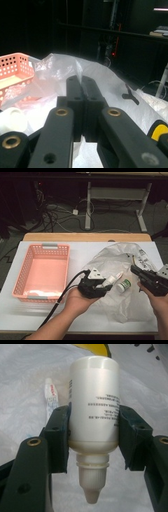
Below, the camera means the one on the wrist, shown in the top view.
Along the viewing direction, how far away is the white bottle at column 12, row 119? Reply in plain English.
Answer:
Looks like 15.0cm.
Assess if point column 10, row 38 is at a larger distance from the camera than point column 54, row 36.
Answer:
no
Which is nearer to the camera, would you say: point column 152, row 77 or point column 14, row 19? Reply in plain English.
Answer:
It's point column 14, row 19.
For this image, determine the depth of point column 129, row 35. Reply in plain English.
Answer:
The depth is 103.4cm.
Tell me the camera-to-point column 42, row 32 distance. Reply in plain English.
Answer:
Close to 142.1cm.
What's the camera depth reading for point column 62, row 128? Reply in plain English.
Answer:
Point column 62, row 128 sits about 6.1cm away.
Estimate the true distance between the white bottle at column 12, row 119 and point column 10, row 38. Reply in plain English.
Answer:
It comes to 125.3cm.
